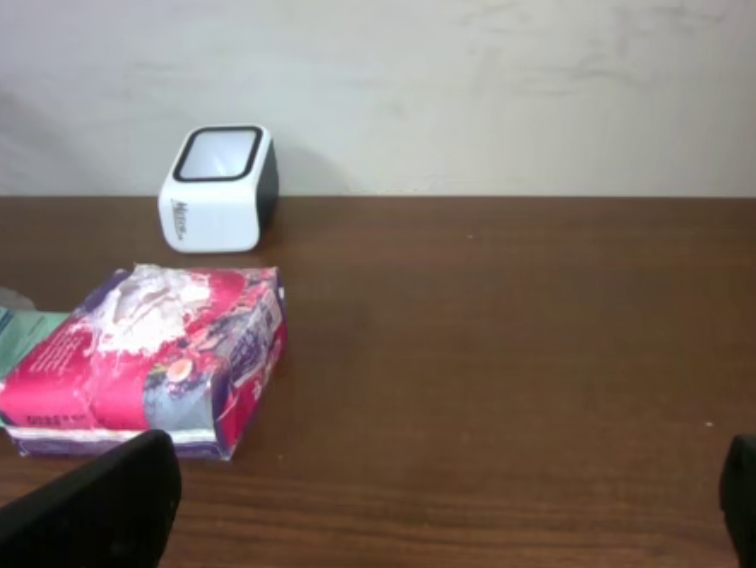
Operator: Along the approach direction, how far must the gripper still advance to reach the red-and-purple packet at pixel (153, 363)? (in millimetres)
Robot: 169
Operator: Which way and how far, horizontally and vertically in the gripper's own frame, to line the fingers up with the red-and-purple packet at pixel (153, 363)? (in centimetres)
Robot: 15.6 left / 10.1 down
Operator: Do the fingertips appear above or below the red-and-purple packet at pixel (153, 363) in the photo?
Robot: below
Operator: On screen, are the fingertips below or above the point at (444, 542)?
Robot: above
